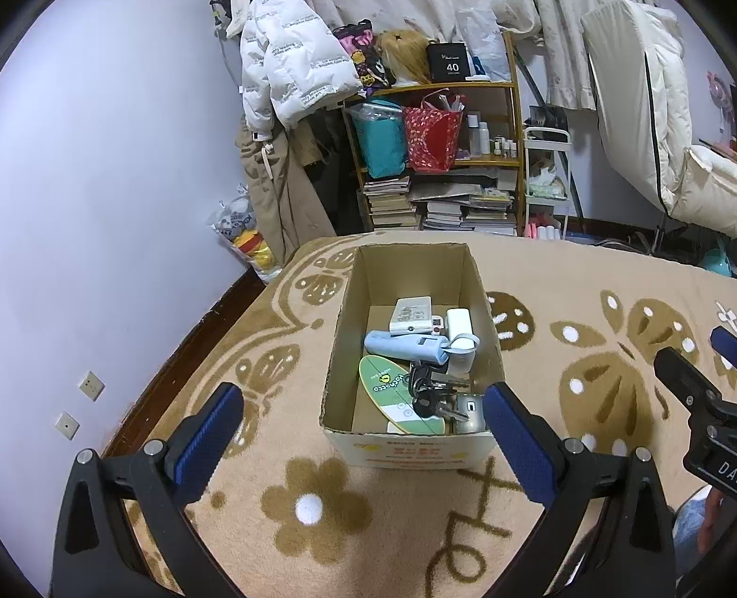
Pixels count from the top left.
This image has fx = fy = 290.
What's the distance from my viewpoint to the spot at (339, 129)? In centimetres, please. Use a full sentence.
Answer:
The range from the camera to the spot at (339, 129) is 110.3 centimetres.
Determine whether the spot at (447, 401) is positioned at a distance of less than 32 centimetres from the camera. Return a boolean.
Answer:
true
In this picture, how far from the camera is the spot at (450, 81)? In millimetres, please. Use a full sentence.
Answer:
In camera coordinates, the spot at (450, 81) has a depth of 790 millimetres.
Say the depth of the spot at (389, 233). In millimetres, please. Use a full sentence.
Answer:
Seen from the camera, the spot at (389, 233) lies at a depth of 637 millimetres.
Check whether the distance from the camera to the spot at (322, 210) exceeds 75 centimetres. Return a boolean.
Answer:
true
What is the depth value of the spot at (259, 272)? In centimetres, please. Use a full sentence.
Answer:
The distance between the lens and the spot at (259, 272) is 126.9 centimetres.
